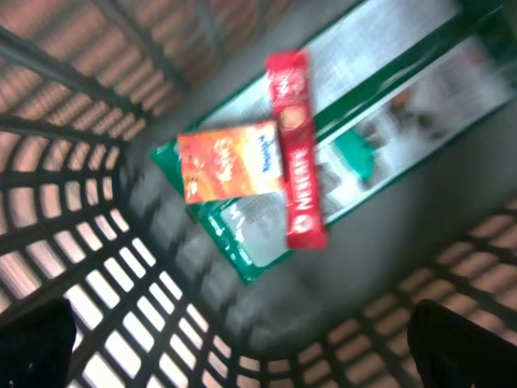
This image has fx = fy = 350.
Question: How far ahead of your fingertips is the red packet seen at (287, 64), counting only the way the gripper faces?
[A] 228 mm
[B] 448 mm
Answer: A

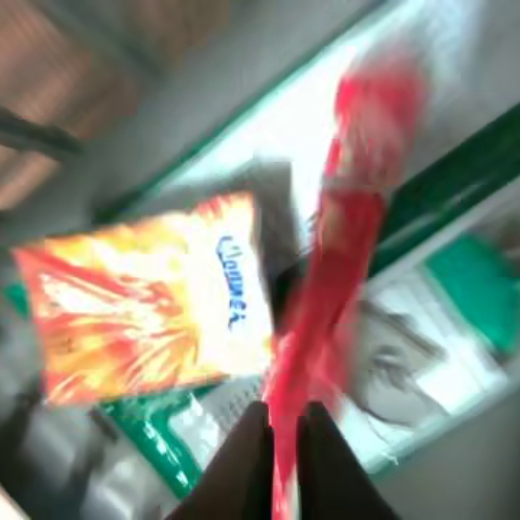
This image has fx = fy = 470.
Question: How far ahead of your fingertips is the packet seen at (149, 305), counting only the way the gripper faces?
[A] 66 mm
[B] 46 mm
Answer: B

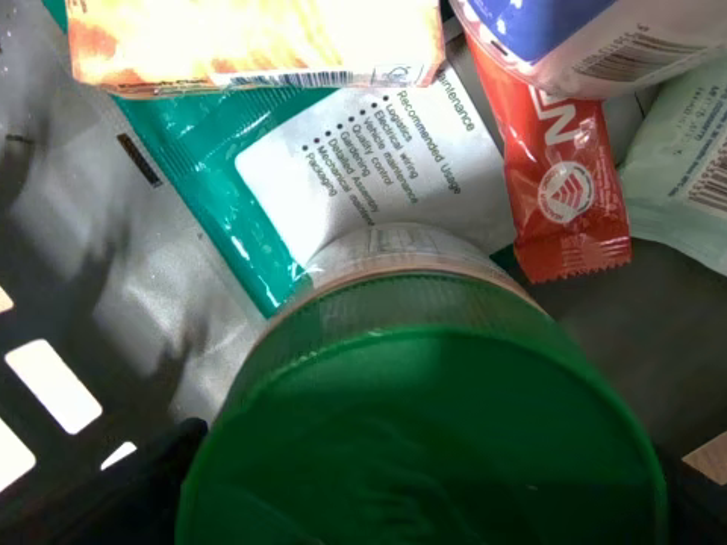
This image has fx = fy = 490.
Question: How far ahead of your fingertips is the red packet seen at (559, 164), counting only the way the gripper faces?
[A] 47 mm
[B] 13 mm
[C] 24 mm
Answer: A

